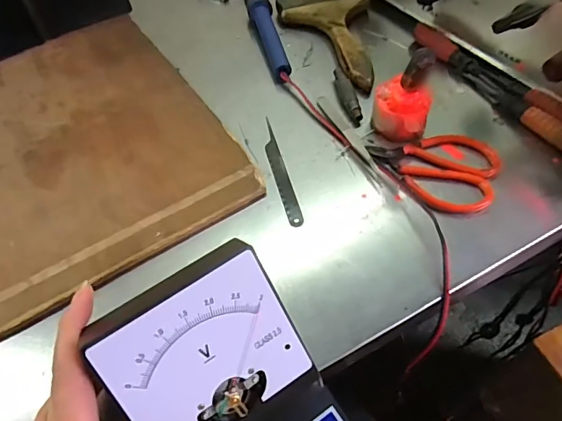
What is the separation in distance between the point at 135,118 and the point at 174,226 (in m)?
0.129

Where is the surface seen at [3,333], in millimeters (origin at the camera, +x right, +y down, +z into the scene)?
(-189, 84, 307)

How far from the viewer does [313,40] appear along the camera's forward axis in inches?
19.37

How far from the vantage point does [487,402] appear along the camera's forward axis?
0.528 metres

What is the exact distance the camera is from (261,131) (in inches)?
16.25

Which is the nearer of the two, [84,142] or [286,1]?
[84,142]

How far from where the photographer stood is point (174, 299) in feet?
0.731

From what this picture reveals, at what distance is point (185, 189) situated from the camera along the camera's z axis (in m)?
0.369

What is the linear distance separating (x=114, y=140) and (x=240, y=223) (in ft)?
0.473

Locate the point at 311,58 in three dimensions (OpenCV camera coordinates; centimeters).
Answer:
(3.2, -15.9, 47.4)

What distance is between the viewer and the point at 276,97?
0.439m

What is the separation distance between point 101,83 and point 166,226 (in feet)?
0.634

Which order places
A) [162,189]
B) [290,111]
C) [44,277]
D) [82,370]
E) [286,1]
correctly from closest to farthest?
[82,370] < [44,277] < [162,189] < [290,111] < [286,1]

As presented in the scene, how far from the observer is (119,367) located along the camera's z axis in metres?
0.214

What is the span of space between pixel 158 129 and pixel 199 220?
10.8 centimetres

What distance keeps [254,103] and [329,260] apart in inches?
7.41

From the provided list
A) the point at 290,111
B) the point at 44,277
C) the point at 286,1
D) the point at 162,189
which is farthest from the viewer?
the point at 286,1

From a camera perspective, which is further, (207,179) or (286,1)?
(286,1)

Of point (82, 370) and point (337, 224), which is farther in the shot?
point (337, 224)

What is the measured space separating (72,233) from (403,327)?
25.4 cm

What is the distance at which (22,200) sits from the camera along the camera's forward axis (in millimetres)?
372

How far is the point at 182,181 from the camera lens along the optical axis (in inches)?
14.70

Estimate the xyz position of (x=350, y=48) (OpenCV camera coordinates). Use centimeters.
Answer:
(7.0, -16.4, 45.5)
